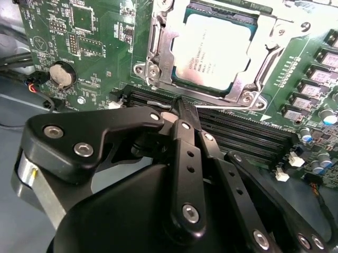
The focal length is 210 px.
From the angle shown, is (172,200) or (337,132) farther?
(337,132)

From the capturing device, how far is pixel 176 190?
7.0 cm

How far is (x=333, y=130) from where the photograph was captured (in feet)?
0.51

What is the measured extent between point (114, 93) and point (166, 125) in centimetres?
6.0

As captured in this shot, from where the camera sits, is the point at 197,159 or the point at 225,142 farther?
the point at 225,142

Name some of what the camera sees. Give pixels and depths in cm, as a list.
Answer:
- cpu (214, 50): 13.2 cm

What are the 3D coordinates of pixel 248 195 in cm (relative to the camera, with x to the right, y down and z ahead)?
(3.3, 2.9, 8.7)

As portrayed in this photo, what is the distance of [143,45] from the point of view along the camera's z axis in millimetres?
149

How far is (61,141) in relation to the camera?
0.07 m

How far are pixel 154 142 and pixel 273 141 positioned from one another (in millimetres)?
109

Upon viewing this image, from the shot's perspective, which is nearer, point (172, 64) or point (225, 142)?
point (172, 64)

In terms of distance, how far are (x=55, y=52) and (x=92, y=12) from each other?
0.05m

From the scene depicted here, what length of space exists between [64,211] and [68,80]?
141 millimetres

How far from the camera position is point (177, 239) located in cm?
6.1

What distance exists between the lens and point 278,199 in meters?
0.10

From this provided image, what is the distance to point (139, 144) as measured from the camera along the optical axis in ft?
0.36

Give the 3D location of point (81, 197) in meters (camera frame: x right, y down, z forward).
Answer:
(-0.029, 0.024, 0.070)

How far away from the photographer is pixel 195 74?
145 millimetres
